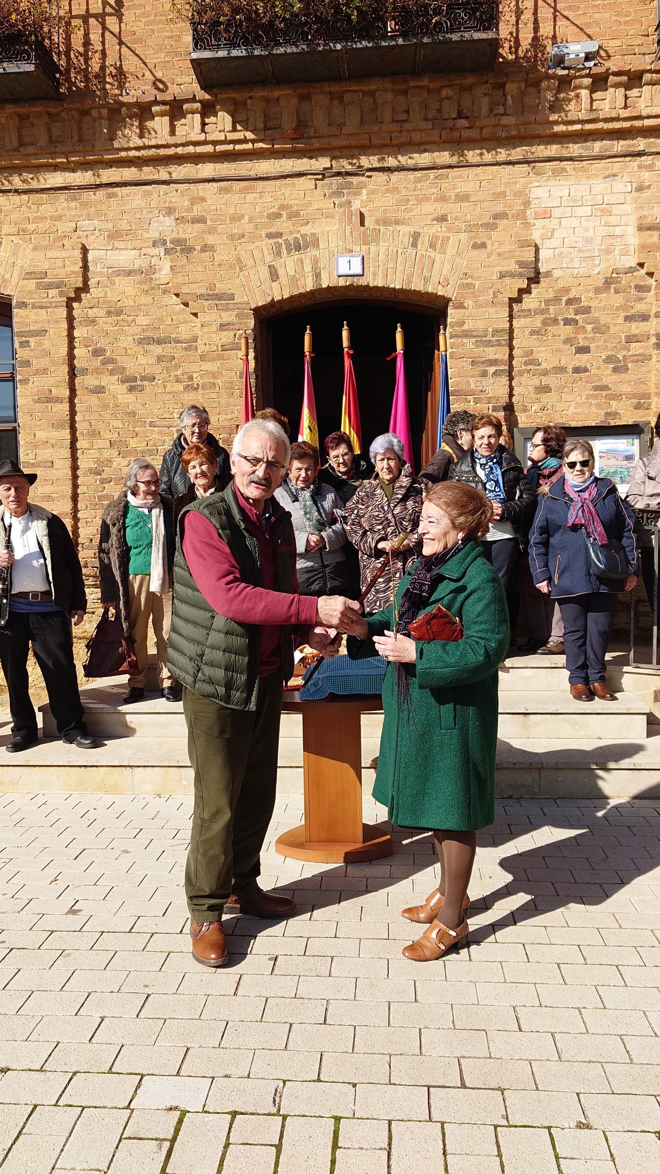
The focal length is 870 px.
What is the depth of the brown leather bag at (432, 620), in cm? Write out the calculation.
Edges: (408, 626), (462, 626)
Real size ≈ 20.8 cm
Size in pixels = 462 − 408 = 54 px
Distance from the camera = focal length × real size ÷ size in pixels = 870 × 20.8 ÷ 54 = 335.1 cm
